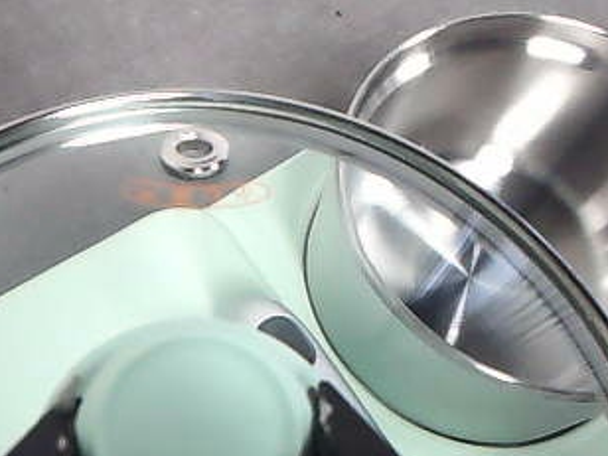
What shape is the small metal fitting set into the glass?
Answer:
A round ring
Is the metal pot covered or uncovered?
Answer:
Uncovered
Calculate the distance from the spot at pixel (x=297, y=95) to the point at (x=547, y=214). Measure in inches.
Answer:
6.3 inches
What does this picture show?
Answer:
A clear glass lid with a pale green knob is in front of a shiny metal pot with a pale green outside, above a grey surface.
